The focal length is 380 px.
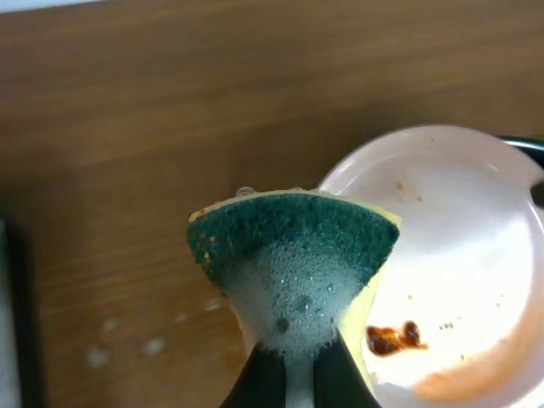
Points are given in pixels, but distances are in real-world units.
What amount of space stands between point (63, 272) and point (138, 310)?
0.186 ft

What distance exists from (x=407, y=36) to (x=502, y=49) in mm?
97

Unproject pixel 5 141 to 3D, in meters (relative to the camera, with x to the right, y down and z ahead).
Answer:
(-0.192, -0.045, 0.289)

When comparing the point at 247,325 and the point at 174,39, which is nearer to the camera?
the point at 247,325

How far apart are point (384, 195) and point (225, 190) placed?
11.7 centimetres

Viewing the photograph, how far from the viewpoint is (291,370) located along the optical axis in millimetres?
72

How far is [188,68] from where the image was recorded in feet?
1.038

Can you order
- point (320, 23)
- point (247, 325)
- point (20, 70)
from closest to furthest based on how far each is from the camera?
1. point (247, 325)
2. point (20, 70)
3. point (320, 23)

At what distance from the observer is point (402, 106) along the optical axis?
1.047 ft

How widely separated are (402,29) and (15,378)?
0.399m

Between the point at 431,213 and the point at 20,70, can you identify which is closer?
the point at 431,213

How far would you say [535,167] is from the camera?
0.755 feet

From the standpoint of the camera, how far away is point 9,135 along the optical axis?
0.290m

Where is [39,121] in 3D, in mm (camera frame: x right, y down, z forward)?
(-173, -61, 295)

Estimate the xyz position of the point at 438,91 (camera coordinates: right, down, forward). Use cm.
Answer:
(14.9, -10.1, 32.7)

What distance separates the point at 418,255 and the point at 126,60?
0.273 m

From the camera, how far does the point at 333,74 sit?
1.064ft

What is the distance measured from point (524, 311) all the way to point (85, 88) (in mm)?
364

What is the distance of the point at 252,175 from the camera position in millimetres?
292

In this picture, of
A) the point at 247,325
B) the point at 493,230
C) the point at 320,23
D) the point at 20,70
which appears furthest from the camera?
the point at 320,23

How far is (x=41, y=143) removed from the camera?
290 mm

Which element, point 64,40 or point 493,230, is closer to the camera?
point 493,230

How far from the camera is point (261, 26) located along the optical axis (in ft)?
1.092
